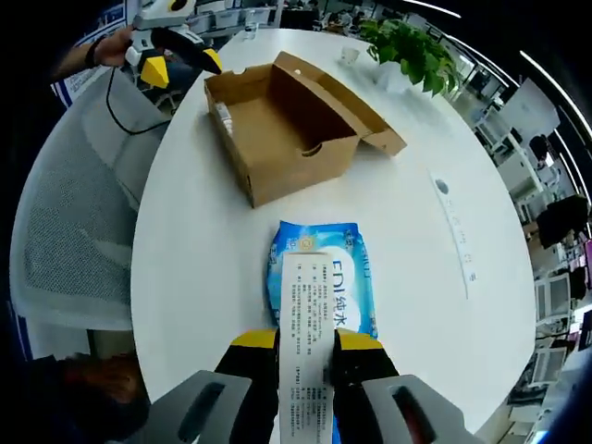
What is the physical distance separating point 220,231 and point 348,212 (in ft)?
0.60

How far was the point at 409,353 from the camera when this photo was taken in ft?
0.73

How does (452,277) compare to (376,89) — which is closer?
(452,277)

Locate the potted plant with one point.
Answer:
[407,51]

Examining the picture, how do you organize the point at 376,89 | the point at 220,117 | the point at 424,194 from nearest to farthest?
the point at 220,117 < the point at 424,194 < the point at 376,89

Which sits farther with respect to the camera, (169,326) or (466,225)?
(466,225)

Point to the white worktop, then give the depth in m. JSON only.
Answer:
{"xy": [199, 277], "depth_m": 0.219}

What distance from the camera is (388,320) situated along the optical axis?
0.24 meters

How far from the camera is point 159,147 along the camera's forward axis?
28.0 centimetres

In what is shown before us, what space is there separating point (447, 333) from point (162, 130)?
0.70 metres

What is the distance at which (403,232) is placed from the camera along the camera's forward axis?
0.956 feet

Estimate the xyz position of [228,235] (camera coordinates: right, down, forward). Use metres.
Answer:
(-0.101, -0.003, 0.244)

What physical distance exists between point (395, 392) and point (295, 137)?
36.5 centimetres

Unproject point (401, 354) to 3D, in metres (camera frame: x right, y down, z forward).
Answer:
(0.140, 0.170, 0.222)

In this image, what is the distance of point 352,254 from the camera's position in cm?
22.4

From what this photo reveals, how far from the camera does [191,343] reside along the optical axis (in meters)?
0.19

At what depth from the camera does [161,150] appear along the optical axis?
0.28 meters

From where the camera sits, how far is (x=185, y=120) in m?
0.31

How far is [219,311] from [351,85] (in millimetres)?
663
